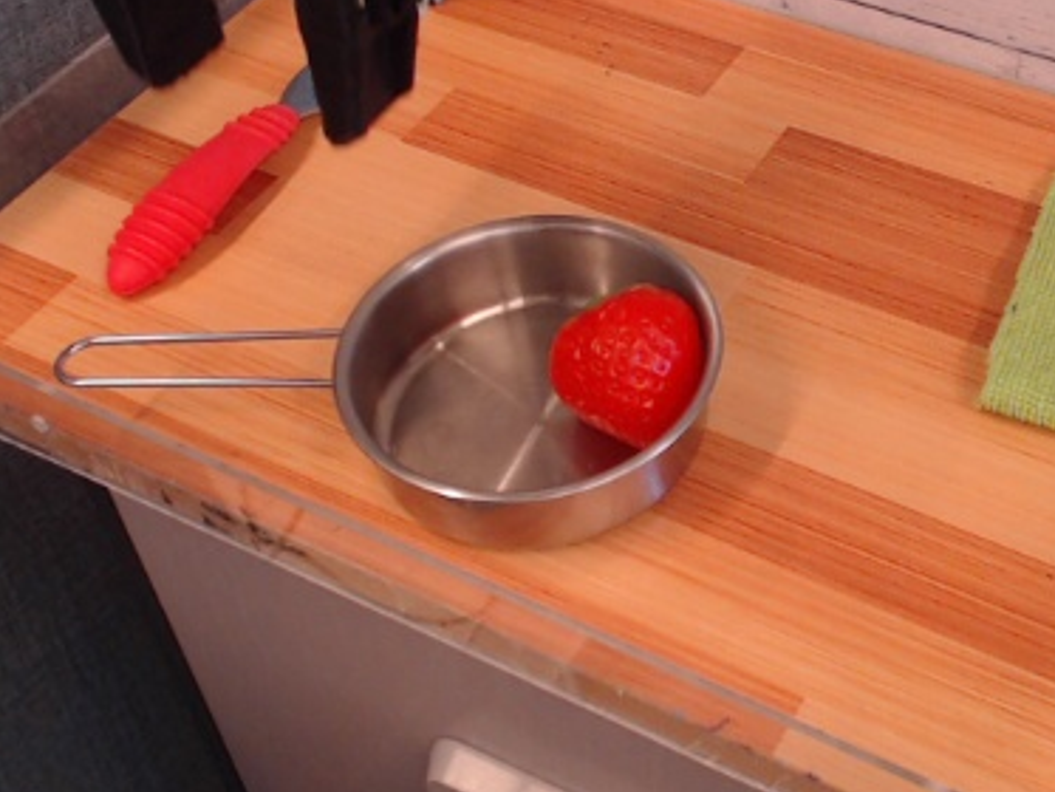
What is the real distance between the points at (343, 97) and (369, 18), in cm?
2.2
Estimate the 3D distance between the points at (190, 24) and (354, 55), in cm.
7.1
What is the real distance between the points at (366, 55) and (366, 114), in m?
0.019
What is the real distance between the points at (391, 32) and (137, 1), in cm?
6.1
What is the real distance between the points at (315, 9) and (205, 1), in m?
0.069
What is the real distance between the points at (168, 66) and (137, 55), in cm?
1.0
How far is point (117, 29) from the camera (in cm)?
41.1
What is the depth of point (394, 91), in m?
0.414
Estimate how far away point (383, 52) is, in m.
0.404
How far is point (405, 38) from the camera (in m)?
0.404
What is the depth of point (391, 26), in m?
0.404
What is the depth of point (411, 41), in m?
0.404
